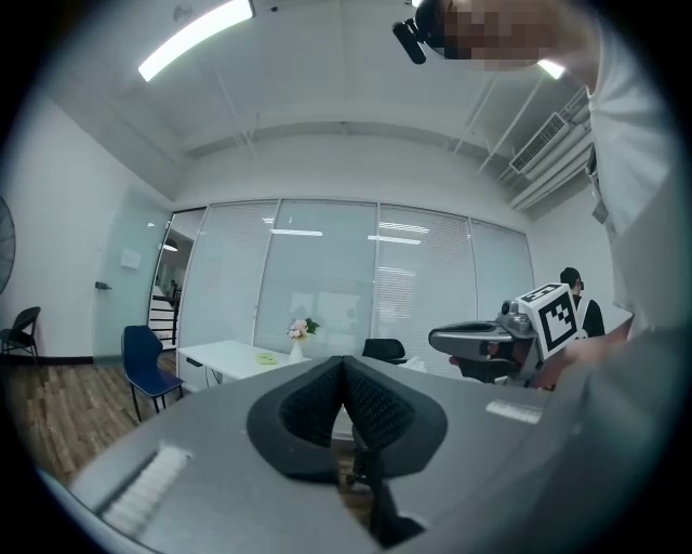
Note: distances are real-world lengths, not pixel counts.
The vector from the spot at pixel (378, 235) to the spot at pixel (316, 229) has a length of 2 ft.
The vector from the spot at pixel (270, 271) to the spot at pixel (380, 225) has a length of 4 ft.
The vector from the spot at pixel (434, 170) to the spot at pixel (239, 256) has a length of 8 ft.
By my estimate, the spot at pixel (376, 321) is 5 ft from the camera.
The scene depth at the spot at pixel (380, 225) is 5 ft.
